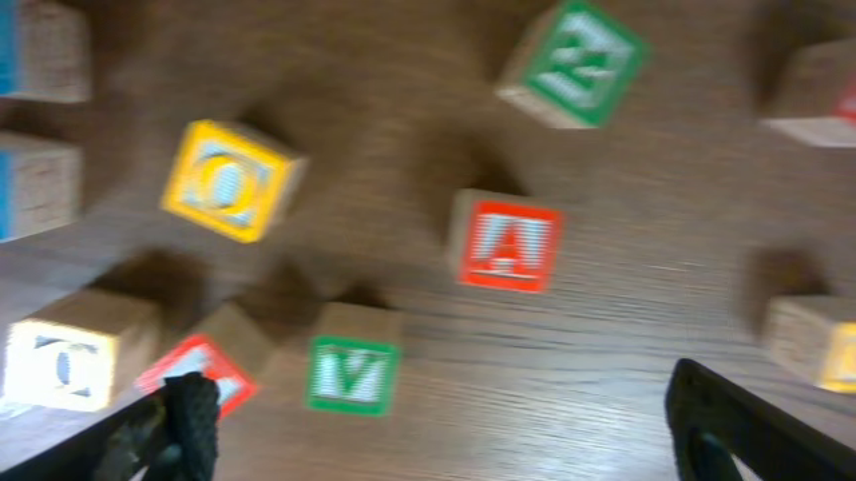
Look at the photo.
Only counting the approach direction, the block at pixel (82, 348) is forward of the fingertip plane by 1.7 in.
From the hand's current position, the block at pixel (82, 348) is to the left.
